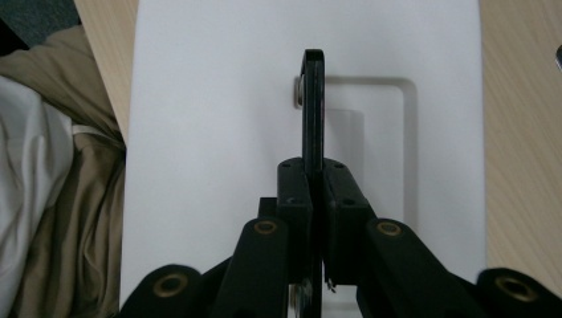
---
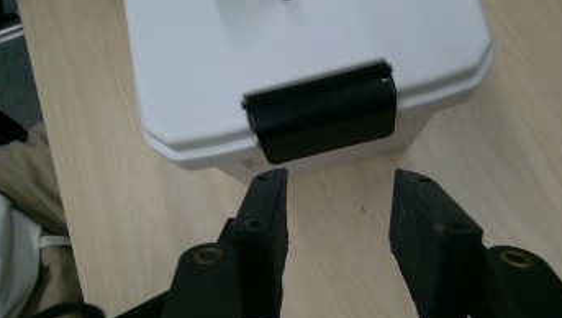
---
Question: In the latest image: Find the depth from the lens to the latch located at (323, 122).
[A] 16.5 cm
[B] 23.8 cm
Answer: A

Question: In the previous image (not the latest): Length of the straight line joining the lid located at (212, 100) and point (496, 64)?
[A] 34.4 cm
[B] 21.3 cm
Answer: A

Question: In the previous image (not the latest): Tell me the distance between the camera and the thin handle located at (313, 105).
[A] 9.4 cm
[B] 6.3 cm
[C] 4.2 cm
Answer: A

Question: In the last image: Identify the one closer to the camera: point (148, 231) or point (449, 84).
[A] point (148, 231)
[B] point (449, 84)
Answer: B

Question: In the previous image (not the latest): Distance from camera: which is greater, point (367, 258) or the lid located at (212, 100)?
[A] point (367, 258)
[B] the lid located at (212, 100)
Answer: B

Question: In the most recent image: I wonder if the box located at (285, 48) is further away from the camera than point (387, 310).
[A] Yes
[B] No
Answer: B

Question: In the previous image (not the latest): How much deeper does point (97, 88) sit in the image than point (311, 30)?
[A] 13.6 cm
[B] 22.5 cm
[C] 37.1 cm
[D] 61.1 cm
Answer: B

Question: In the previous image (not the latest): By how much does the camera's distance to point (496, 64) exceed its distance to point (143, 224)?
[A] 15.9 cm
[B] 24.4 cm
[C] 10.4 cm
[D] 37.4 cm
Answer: A

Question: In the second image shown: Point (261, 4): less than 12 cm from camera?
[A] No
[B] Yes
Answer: A

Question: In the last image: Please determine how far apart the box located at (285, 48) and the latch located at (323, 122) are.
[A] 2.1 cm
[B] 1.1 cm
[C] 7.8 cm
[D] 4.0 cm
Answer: D

